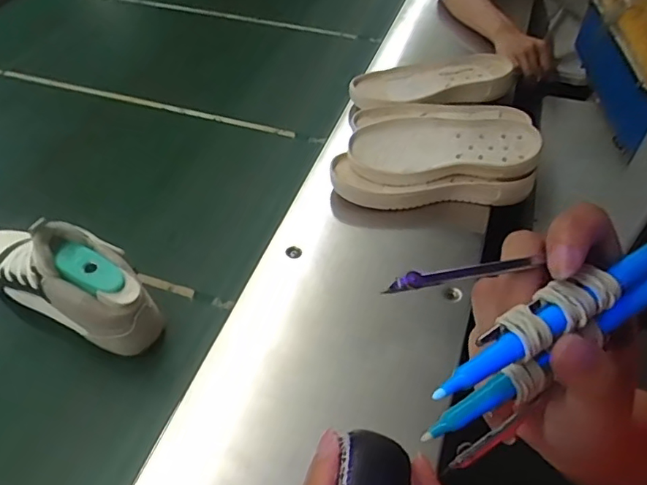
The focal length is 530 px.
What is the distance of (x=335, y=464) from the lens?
207 mm

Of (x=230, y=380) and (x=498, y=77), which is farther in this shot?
(x=498, y=77)

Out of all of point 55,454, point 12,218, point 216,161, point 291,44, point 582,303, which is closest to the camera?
point 582,303

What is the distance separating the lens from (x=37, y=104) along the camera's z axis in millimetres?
832

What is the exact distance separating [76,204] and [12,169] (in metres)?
0.111

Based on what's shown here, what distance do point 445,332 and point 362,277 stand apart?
0.354 ft

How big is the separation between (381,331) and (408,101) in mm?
372

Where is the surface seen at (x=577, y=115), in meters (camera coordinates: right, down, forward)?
(0.419, -0.209, 0.872)

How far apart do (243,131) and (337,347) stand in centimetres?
41.0

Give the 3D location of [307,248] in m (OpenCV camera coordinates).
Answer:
(-0.018, 0.007, 0.605)

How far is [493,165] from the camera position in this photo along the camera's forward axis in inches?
24.65

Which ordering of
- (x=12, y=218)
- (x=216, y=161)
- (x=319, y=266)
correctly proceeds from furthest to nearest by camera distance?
1. (x=216, y=161)
2. (x=12, y=218)
3. (x=319, y=266)

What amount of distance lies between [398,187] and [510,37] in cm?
41.7

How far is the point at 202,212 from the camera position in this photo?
73.1 centimetres

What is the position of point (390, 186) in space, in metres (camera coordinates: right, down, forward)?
(0.081, -0.068, 0.642)

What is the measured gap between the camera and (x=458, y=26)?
94.4 cm

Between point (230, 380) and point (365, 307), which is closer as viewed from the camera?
point (230, 380)

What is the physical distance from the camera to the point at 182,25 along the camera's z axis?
1037 mm

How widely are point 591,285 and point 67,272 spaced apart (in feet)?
1.432

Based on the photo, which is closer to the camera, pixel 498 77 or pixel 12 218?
pixel 12 218

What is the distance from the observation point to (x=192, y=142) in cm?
78.1

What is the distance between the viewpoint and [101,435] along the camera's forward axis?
19.53 inches

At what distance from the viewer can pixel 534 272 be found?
0.660 feet
